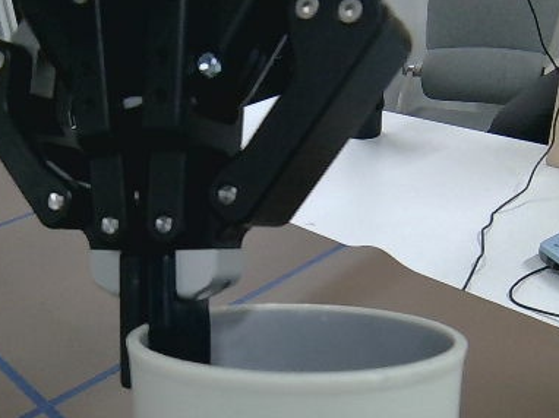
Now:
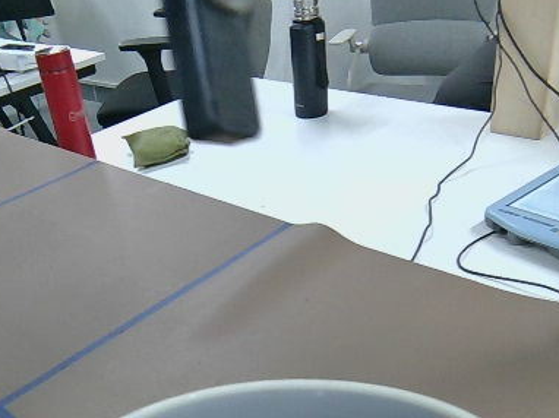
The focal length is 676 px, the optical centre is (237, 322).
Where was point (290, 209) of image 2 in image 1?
[341, 231]
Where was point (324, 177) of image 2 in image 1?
[375, 199]
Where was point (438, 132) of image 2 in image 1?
[493, 161]
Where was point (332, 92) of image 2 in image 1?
[386, 115]
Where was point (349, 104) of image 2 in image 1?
[402, 127]
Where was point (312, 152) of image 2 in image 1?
[364, 173]
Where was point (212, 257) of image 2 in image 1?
[265, 273]
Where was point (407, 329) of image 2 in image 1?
hidden
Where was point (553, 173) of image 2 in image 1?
out of view
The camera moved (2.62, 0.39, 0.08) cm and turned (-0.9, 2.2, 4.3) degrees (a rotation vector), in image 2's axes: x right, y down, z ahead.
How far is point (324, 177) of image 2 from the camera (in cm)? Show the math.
Match in image 1: (375, 199)
Lens distortion: small
Corrected for the turn = (375, 199) rotated by (0.9, -2.2, -4.3) degrees = (339, 180)
Parallax in x = 339 − 324 = 15 px
Pixels from centre = 339 − 237 = 102 px
Depth = (focal length × move right − pixels from centre × move ahead) ÷ parallax = (676 × 2.62 − 102 × 0.08) ÷ 15 = (1771.12 − 8.16) ÷ 15 = 1762.96 ÷ 15 = 117.5 cm
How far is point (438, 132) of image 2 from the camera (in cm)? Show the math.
Match in image 1: (493, 161)
Lens distortion: small
Corrected for the turn = (493, 161) rotated by (0.9, -2.2, -4.3) degrees = (452, 134)
Parallax in x = 452 − 438 = 14 px
Pixels from centre = 452 − 237 = 215 px
Depth = (focal length × move right − pixels from centre × move ahead) ÷ parallax = (676 × 2.62 − 215 × 0.08) ÷ 14 = (1771.12 − 17.2) ÷ 14 = 1753.92 ÷ 14 = 125.3 cm
